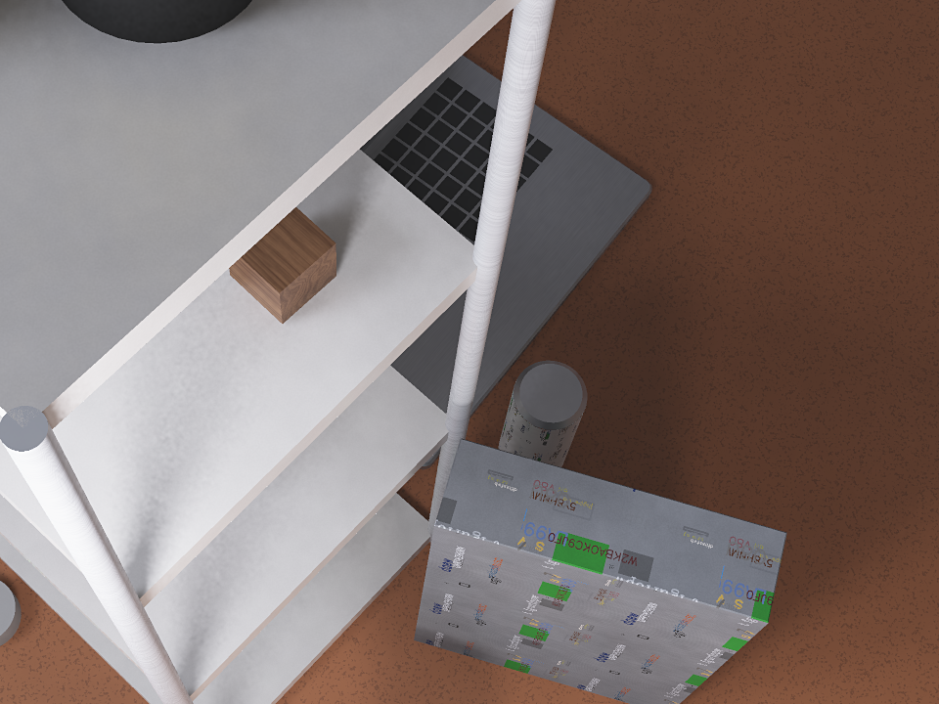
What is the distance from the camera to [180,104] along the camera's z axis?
0.523 meters

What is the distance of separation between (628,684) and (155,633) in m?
0.488

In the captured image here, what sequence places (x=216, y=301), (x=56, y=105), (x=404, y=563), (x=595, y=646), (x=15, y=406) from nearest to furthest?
1. (x=15, y=406)
2. (x=56, y=105)
3. (x=216, y=301)
4. (x=595, y=646)
5. (x=404, y=563)

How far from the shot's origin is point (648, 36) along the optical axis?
1.420 metres

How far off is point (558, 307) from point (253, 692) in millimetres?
392

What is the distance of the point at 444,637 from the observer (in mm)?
1165

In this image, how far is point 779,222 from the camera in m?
1.359

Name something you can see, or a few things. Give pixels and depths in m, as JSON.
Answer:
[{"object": "box", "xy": [591, 579], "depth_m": 0.927}, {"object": "can", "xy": [544, 413], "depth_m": 1.137}]

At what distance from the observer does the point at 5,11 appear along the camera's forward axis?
0.531 m

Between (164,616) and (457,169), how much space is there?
1.748ft

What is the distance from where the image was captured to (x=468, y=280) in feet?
2.548

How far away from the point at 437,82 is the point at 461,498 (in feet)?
1.805

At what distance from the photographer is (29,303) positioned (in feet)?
1.617

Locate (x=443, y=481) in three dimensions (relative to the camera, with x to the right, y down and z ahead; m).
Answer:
(-0.018, 0.088, 1.087)

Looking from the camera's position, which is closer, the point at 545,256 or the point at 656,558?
the point at 656,558

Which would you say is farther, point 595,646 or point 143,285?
point 595,646

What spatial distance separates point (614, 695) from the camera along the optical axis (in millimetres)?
1186

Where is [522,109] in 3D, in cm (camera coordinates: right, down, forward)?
(2.1, -9.6, 63.5)
